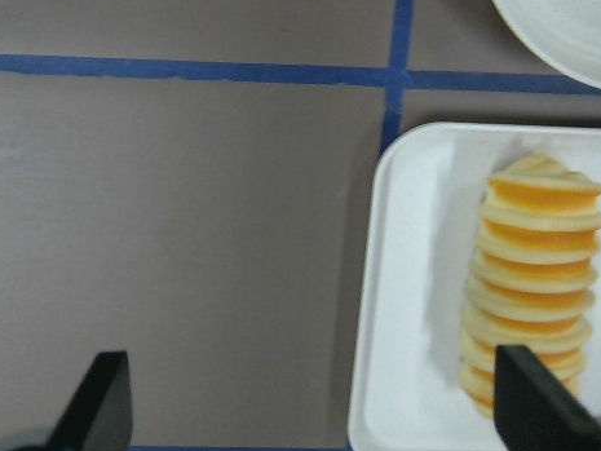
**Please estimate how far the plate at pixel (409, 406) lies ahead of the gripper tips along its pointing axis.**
0.192m

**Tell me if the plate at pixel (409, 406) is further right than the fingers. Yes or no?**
Yes

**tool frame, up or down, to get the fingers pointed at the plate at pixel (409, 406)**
Down

